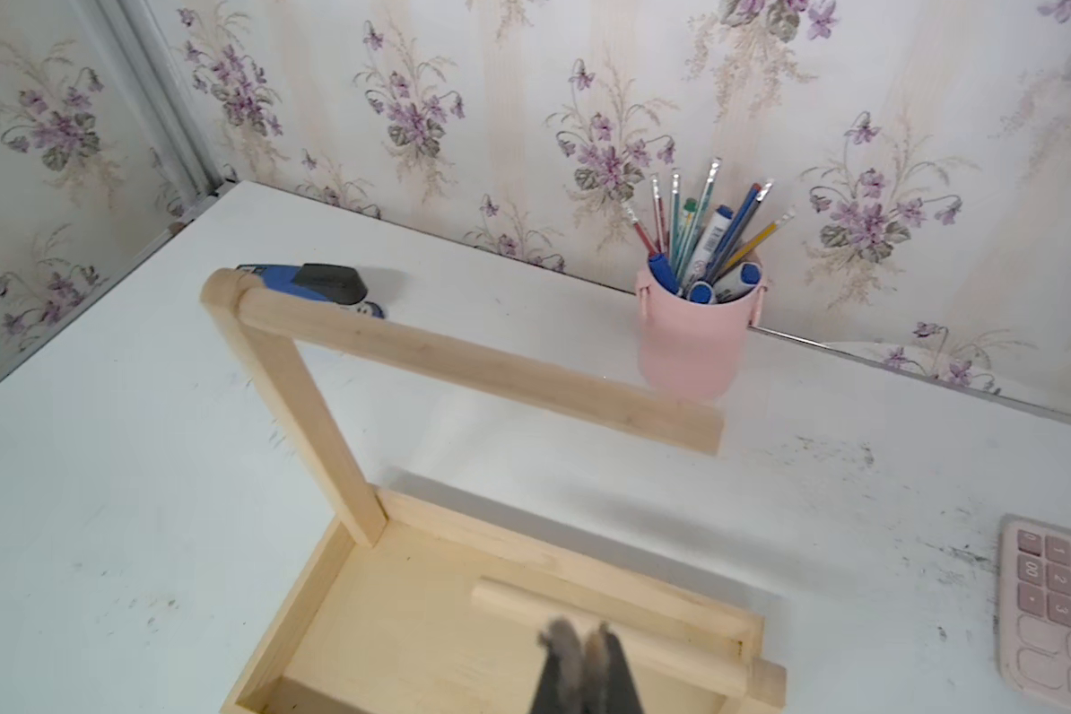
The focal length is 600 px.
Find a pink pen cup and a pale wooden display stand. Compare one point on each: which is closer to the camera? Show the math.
Pink pen cup: at (692, 335), depth ≈ 48.0 cm
Pale wooden display stand: at (393, 667), depth ≈ 40.2 cm
Depths: 40.2 < 48.0
Answer: pale wooden display stand
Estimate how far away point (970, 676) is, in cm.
40.0
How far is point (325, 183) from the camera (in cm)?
72.0
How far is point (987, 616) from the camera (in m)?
0.42
